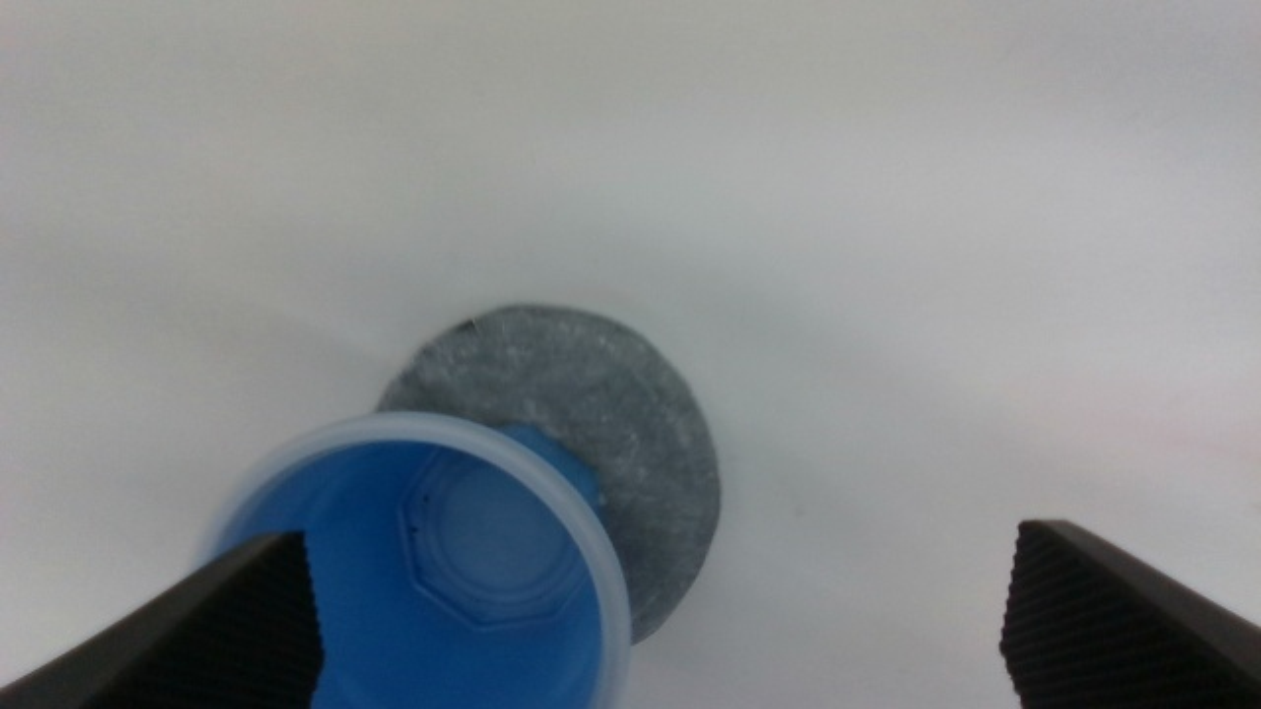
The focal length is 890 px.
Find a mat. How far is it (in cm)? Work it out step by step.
Pixel: (611, 402)
Opposite edges: (457, 325), (709, 552)
Size in the image = √((709 − 457)² + (552 − 325)²) = 339 px
Actual size ≈ 8.2 cm
Distance from the camera = focal length × actual size ÷ size in the image = 890 × 8.2 ÷ 339 = 21.5 cm
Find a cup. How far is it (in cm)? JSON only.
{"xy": [434, 552], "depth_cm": 22.1}
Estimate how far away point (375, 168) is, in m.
0.219
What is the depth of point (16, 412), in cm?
23.1
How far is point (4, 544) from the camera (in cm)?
23.5
